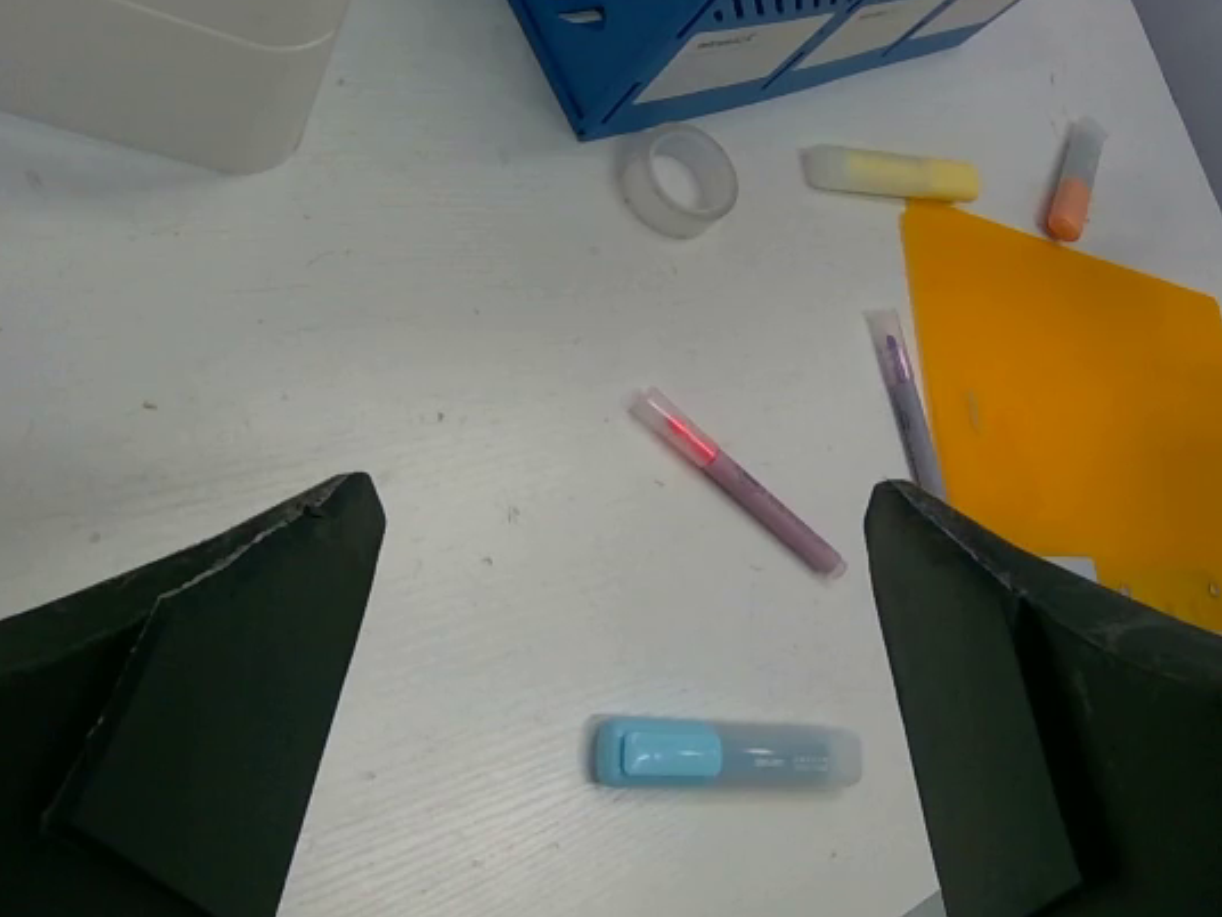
Which way would a fan aimed from the yellow highlighter at column 833, row 169 at the blue highlighter at column 634, row 751 push the air, right or left as seen by the camera?

left

If the arm slides the blue highlighter at column 634, row 751 to the right in the image, does that move it toward or away from the yellow highlighter at column 833, row 169?

toward

If an editor dragged the two together until they overlapped, respecting occlusion by depth, which of the yellow highlighter at column 833, row 169 or the blue highlighter at column 634, row 751 would stay fully visible?

the blue highlighter

